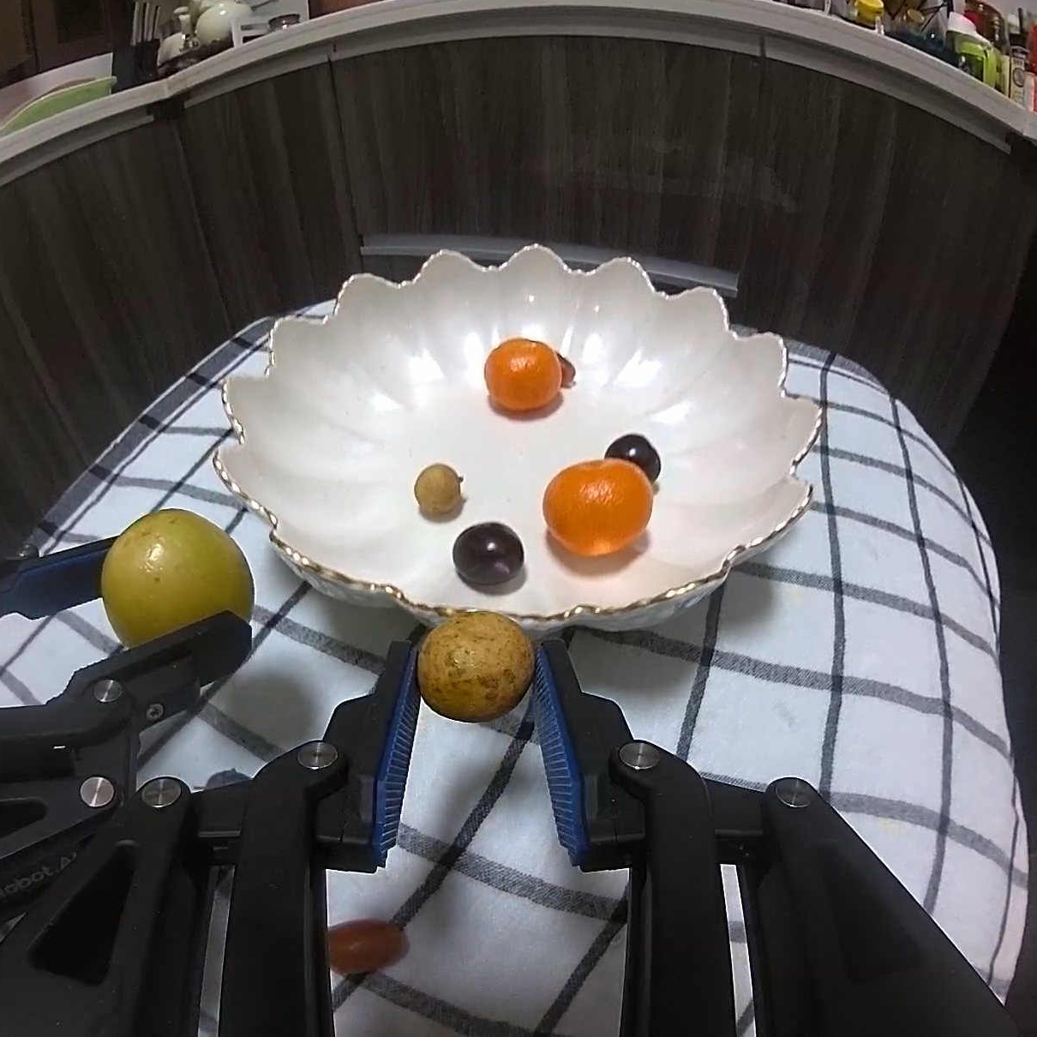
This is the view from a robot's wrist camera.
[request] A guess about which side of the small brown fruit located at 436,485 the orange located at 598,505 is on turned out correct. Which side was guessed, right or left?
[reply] Right
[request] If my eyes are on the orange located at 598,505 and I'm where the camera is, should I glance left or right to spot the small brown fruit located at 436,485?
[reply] Left
